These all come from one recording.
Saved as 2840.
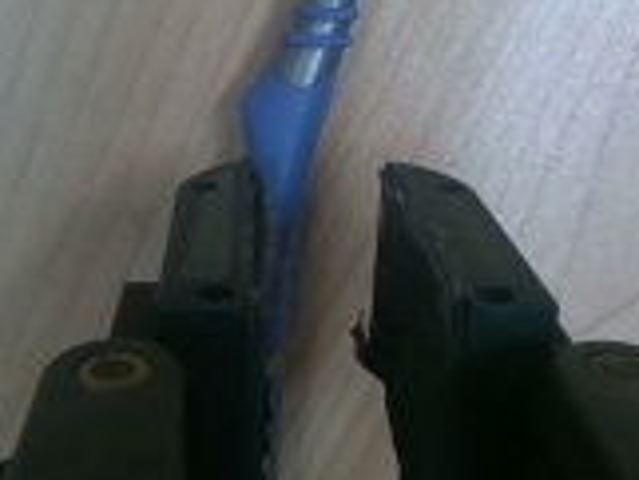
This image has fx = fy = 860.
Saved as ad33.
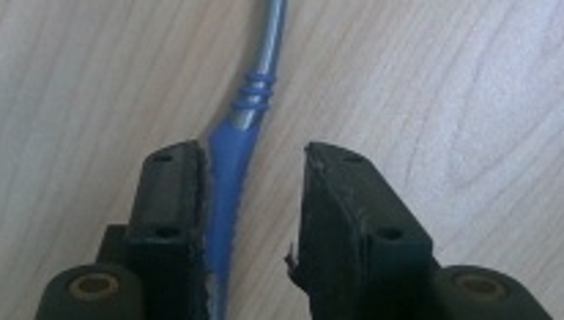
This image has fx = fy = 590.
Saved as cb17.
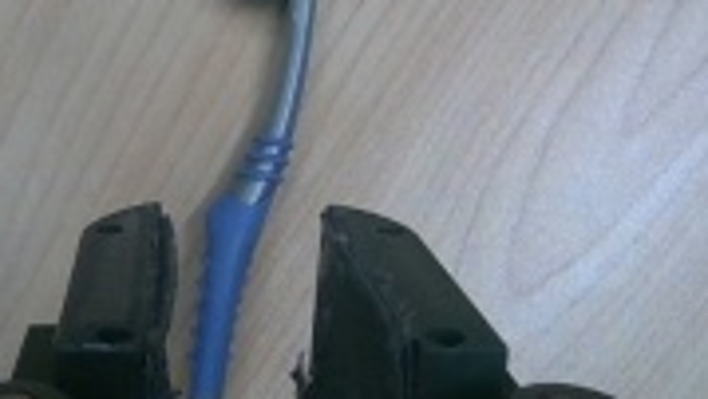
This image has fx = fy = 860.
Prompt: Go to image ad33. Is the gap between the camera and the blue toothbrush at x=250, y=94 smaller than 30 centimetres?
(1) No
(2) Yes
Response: 2

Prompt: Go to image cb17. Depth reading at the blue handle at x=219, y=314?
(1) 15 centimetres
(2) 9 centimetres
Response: 1

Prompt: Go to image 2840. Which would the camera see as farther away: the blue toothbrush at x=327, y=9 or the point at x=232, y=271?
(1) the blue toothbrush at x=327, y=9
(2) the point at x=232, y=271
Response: 1

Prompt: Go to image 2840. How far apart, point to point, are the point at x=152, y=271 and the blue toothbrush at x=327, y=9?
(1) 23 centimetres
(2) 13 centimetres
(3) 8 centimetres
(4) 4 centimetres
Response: 4

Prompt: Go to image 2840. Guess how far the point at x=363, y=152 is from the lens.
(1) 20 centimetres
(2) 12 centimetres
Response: 2

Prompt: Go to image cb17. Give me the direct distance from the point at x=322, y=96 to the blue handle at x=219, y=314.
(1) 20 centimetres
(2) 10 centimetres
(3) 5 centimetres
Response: 3

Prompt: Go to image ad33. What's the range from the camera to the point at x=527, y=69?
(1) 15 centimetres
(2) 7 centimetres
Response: 1

